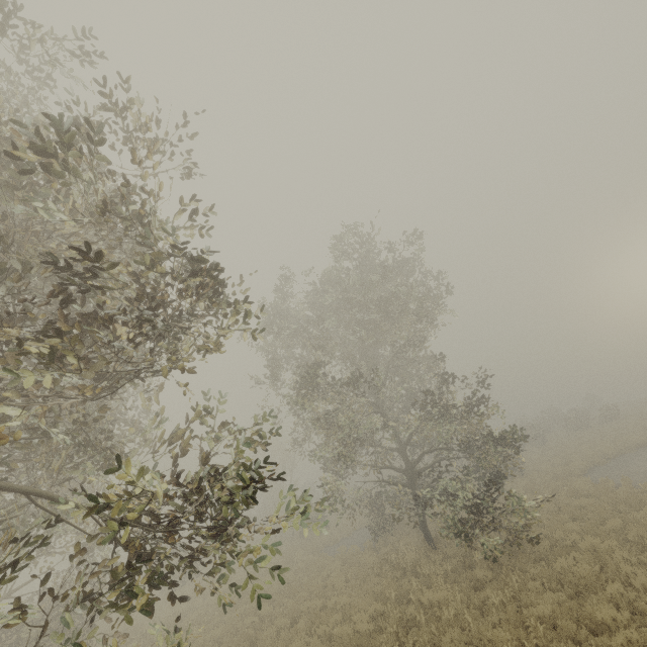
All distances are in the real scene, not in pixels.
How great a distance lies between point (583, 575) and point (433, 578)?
15.2ft

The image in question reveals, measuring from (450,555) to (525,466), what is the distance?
14.5 meters

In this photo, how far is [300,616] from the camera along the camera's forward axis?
41.9ft

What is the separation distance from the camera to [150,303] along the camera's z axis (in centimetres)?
481

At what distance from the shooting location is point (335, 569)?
53.9ft

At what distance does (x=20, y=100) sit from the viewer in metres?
7.86

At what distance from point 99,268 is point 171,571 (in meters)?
5.15

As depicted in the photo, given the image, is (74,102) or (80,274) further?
(74,102)

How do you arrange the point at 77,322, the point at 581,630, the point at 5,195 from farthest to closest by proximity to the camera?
the point at 581,630 > the point at 5,195 > the point at 77,322

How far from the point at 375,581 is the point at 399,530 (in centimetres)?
761

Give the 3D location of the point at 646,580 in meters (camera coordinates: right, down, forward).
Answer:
(8.03, 6.40, 8.05)

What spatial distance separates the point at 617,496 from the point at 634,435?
14565mm

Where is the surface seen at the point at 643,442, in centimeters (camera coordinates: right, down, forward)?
(2151, 799, 2175)

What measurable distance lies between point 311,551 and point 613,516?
16.9 metres

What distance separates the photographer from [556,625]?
782 centimetres

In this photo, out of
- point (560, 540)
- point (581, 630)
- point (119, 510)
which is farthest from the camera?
point (560, 540)

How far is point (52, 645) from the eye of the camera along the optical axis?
1239 centimetres

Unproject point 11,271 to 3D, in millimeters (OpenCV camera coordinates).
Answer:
(-4383, -732, 4547)

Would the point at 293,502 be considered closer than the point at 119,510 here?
No

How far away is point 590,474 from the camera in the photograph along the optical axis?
19500mm

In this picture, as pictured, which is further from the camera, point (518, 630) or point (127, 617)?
point (518, 630)

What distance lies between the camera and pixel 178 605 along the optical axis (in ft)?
60.6
